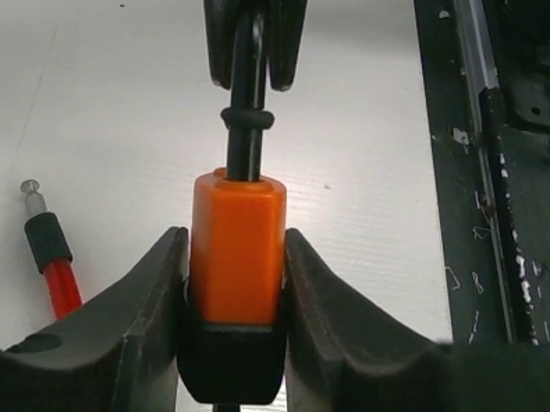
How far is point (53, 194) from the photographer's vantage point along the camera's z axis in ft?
0.900

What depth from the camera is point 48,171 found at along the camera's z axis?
10.98 inches

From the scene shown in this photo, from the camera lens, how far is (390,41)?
1.218ft

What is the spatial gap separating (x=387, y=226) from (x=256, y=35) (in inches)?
8.63

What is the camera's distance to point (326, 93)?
341 mm

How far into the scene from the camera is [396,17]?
15.05 inches

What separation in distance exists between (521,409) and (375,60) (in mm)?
349

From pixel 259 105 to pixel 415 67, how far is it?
285mm

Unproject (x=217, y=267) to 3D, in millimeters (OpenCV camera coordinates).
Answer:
(-11, 12, 103)

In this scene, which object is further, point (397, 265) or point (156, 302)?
point (397, 265)

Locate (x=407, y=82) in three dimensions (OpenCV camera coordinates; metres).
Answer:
(0.088, -0.082, 0.359)

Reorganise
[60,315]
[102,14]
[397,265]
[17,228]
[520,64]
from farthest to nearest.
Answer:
1. [520,64]
2. [102,14]
3. [397,265]
4. [17,228]
5. [60,315]

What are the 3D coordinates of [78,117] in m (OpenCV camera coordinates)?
(-0.110, -0.050, 0.296)

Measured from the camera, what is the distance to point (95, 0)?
0.332 m

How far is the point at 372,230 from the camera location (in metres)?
0.307

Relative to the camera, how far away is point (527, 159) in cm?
34.8

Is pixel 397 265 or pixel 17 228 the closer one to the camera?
pixel 17 228

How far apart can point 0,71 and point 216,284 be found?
0.852 feet

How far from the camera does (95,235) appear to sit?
270 mm

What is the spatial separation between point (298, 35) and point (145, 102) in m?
0.215

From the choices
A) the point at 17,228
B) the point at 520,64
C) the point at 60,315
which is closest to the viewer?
the point at 60,315

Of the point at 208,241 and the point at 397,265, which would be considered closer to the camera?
the point at 208,241

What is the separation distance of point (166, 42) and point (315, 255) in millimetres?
249
